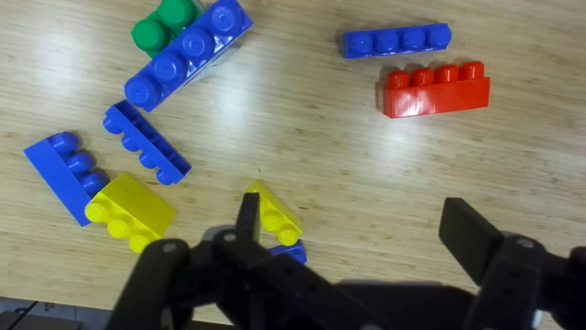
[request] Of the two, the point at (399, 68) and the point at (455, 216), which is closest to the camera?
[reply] The point at (455, 216).
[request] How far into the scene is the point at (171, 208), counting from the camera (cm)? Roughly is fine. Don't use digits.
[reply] Forty-nine centimetres.
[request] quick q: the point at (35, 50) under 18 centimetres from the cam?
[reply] No.
